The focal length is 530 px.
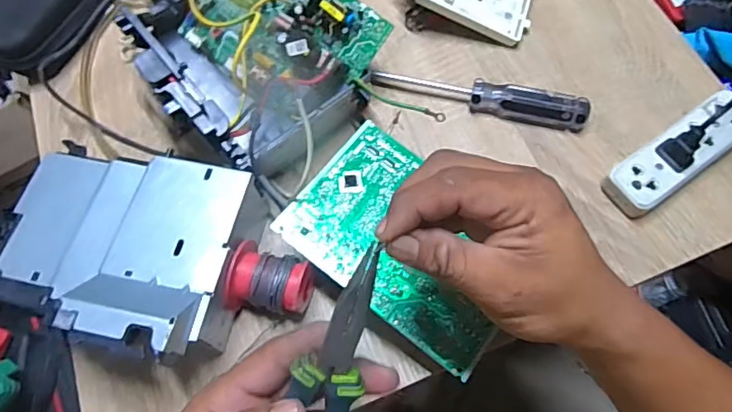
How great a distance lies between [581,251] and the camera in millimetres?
261

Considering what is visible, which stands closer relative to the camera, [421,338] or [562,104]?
[421,338]

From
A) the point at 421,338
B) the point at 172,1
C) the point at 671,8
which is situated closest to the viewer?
the point at 421,338

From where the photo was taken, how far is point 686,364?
29.4 cm

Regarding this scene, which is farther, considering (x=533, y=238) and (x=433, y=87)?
(x=433, y=87)

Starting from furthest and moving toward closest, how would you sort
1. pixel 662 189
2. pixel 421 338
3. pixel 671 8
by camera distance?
pixel 671 8 > pixel 662 189 > pixel 421 338

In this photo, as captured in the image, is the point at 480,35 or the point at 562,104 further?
the point at 480,35

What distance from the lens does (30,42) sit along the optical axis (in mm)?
500

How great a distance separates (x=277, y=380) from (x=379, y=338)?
134 mm

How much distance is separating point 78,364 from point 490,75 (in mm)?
422

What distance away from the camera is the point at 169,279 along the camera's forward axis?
36.8 cm

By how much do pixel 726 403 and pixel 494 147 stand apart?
0.251 m

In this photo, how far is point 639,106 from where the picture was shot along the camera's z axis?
1.544ft

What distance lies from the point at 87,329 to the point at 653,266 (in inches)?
16.08

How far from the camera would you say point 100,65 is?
20.40 inches

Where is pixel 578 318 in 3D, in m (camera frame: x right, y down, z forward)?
(0.109, 0.058, 0.272)

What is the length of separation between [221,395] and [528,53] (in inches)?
15.76

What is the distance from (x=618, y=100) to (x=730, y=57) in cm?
47.2

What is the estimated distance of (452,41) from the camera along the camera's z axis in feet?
1.662

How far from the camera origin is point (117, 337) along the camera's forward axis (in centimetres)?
32.6

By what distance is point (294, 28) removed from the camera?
449mm

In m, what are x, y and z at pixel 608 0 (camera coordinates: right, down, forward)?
(0.242, -0.205, 0.518)

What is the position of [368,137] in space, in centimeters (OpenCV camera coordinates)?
(0.2, -5.4, 41.8)
